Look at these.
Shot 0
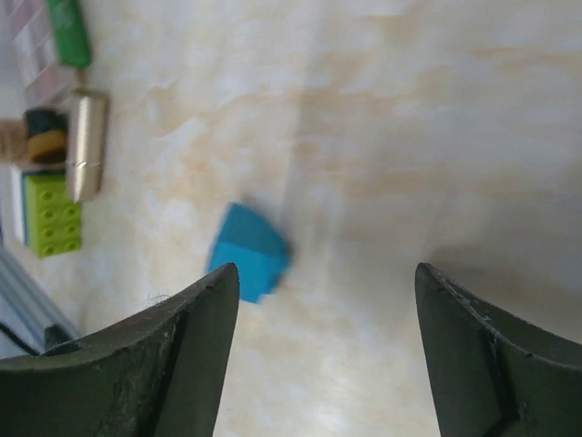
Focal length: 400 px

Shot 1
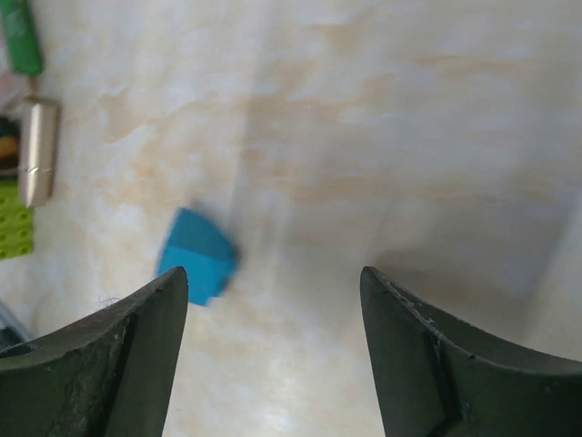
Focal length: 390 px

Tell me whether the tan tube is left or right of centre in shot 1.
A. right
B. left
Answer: B
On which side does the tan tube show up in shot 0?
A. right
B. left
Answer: B
